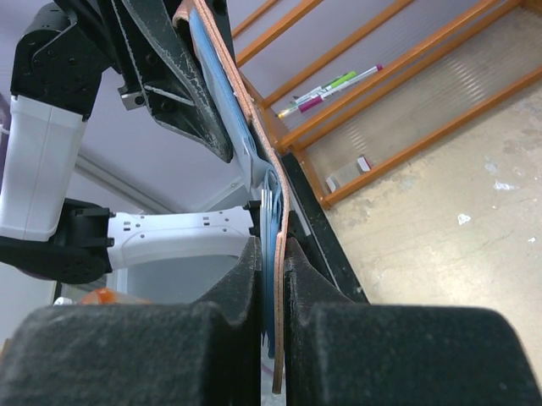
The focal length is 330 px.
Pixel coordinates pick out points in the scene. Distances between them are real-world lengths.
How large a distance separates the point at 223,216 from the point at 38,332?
453 millimetres

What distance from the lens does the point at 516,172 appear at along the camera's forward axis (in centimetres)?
46.9

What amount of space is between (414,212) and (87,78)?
46.8cm

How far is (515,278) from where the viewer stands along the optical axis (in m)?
0.412

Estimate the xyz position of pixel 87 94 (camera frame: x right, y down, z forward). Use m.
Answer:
(-0.158, -0.095, 0.274)

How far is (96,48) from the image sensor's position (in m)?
0.249

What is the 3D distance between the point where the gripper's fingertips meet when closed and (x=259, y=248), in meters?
0.026

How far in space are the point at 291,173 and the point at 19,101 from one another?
1.740 ft

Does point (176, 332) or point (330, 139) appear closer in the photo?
point (176, 332)

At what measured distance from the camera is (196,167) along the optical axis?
2.511 feet

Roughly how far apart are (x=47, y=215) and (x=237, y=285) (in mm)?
355

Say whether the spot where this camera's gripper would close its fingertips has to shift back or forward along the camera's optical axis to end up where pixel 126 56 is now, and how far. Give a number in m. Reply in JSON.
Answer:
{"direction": "forward", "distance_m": 0.052}

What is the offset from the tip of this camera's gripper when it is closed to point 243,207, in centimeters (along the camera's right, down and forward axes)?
(-4.9, -1.6, 35.5)

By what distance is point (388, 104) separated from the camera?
0.654 meters

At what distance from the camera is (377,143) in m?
0.628

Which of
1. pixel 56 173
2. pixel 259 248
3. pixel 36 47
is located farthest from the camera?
pixel 56 173

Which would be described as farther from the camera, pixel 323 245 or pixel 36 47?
pixel 323 245

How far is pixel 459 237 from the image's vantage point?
47.1cm

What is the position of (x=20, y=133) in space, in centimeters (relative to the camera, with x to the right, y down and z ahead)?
(-22.4, -6.5, 28.7)

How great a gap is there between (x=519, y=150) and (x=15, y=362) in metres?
0.596

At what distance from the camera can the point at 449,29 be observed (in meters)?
0.453

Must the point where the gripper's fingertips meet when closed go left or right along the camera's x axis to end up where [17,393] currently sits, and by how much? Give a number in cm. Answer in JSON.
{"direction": "left", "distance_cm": 2.2}

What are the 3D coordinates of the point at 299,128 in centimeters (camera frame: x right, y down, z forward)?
(3.6, -12.5, 52.9)

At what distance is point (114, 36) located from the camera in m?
0.194

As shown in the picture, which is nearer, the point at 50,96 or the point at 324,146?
the point at 50,96

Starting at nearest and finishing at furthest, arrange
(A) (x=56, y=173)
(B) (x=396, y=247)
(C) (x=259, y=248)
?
1. (C) (x=259, y=248)
2. (A) (x=56, y=173)
3. (B) (x=396, y=247)

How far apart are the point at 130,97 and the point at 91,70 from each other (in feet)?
0.263
